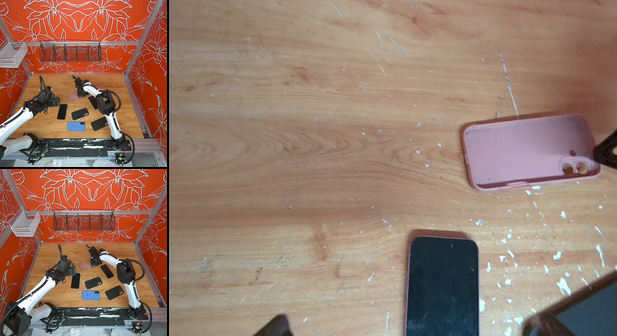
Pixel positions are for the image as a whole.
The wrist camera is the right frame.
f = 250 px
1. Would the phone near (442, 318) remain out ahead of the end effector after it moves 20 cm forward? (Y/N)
N.
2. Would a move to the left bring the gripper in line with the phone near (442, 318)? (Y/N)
N.
